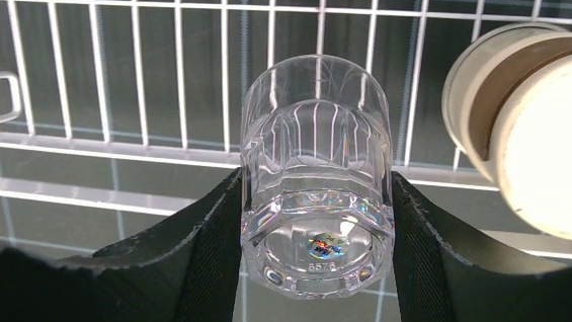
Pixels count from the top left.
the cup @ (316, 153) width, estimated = 5 cm
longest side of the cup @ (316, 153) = 9 cm
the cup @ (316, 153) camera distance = 13 cm
